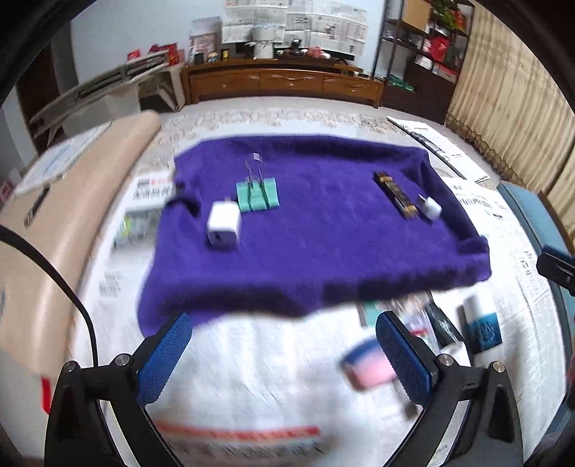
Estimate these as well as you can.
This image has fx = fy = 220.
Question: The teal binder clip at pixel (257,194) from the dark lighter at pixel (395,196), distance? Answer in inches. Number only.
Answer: 6.6

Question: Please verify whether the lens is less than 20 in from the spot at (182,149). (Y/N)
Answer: Y

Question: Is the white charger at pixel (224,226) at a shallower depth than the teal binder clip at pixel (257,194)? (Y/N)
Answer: Y

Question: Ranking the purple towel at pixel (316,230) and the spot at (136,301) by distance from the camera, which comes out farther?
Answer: purple towel at pixel (316,230)

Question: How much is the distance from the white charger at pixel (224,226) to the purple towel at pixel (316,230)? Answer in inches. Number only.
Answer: 3.5

